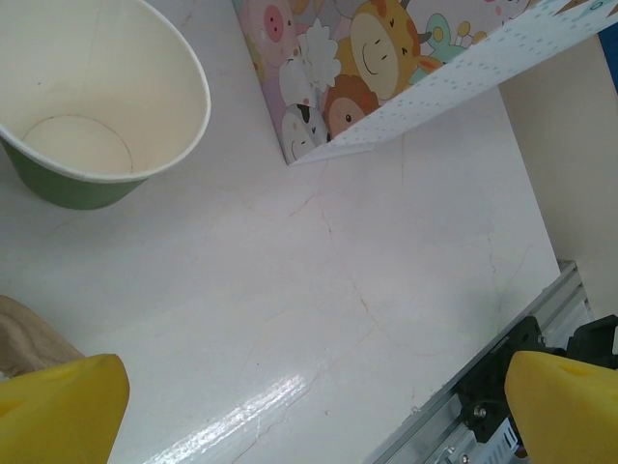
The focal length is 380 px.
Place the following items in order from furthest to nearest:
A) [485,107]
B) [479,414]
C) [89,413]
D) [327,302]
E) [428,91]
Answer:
1. [485,107]
2. [479,414]
3. [327,302]
4. [428,91]
5. [89,413]

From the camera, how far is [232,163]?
0.303 metres

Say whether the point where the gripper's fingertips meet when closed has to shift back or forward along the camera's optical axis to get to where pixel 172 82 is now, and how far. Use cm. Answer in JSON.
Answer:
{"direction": "forward", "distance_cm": 9.6}

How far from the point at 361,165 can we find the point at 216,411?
259 mm

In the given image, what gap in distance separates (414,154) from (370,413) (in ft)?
0.934

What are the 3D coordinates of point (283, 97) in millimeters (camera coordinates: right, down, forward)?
(-22, -111, 315)

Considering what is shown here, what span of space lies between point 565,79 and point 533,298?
356 mm

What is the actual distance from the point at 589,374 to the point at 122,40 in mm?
219

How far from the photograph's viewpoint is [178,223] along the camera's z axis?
26.9 cm

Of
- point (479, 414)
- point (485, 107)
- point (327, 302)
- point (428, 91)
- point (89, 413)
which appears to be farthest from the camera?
point (485, 107)

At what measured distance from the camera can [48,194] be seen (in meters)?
0.196

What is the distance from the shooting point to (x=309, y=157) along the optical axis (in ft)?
1.065

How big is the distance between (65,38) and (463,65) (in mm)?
205

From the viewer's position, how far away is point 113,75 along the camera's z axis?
0.205 metres

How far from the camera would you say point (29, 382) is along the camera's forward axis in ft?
0.250

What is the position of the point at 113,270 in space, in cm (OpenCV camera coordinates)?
(-12.4, 2.5, 23.9)

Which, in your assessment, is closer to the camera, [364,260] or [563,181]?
[364,260]

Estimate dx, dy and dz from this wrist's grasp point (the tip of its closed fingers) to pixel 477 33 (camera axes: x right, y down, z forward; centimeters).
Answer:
(8.2, -13.3, 9.3)

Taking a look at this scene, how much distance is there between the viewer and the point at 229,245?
28.8cm

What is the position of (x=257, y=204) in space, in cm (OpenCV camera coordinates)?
(-4.3, -2.2, 31.0)

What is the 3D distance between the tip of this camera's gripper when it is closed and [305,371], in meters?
0.226

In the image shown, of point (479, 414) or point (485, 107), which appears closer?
point (479, 414)

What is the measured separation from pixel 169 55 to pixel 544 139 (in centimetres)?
66.6

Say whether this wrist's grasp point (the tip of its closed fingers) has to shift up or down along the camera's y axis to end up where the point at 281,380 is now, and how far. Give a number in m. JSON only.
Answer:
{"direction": "down", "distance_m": 0.080}

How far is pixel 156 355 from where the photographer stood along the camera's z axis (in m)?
0.244

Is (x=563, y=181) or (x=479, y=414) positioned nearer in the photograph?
(x=479, y=414)

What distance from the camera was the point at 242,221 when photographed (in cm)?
29.9
